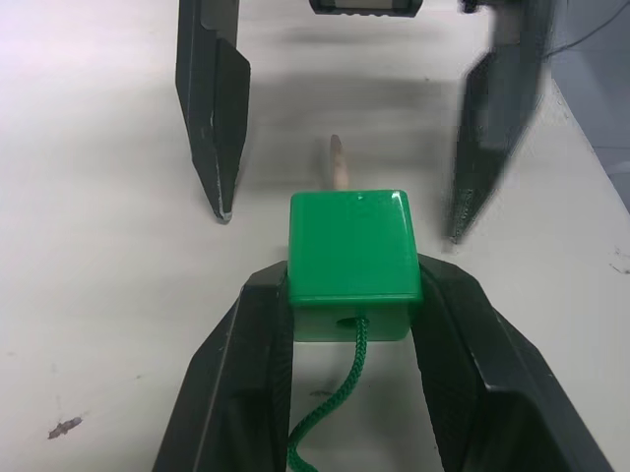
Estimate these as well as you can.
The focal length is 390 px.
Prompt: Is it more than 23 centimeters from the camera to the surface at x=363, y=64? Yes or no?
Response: no

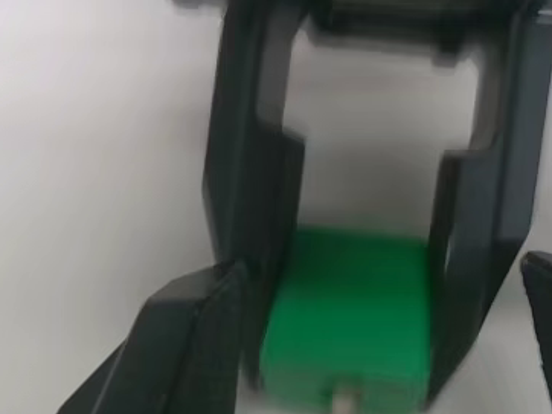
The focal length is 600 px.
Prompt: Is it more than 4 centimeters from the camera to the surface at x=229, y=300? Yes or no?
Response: yes

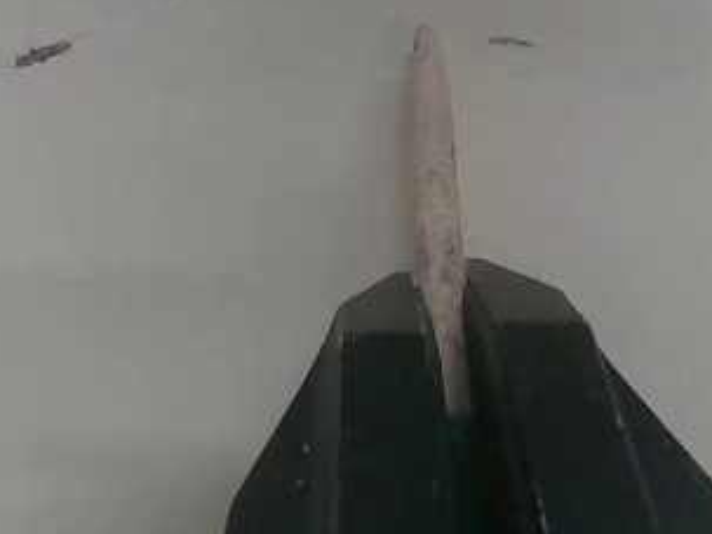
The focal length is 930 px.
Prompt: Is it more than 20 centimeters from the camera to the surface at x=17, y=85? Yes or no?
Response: no

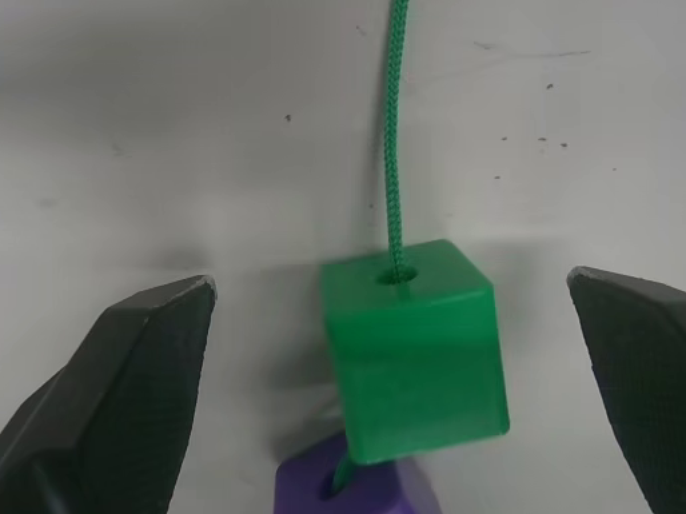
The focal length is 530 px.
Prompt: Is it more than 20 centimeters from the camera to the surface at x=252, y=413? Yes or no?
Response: no

